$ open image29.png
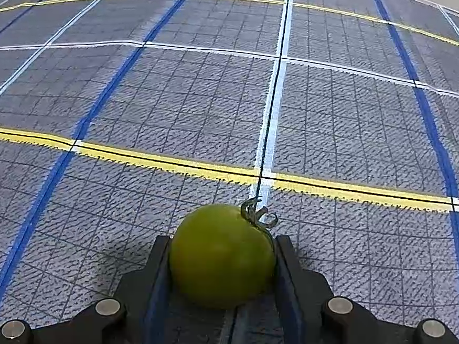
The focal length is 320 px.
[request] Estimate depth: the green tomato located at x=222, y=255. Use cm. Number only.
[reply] 9.6
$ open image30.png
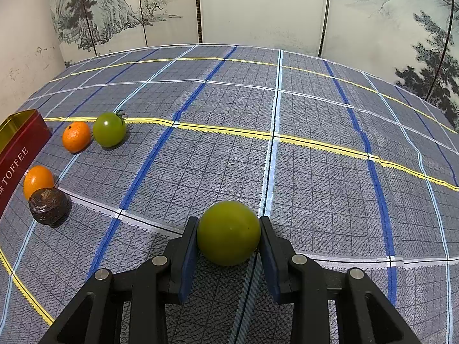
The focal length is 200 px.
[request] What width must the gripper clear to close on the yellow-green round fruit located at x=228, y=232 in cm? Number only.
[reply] 3.3
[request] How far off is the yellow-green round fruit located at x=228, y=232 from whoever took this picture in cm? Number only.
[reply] 9.3
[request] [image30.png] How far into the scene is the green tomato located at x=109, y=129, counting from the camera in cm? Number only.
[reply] 16.2
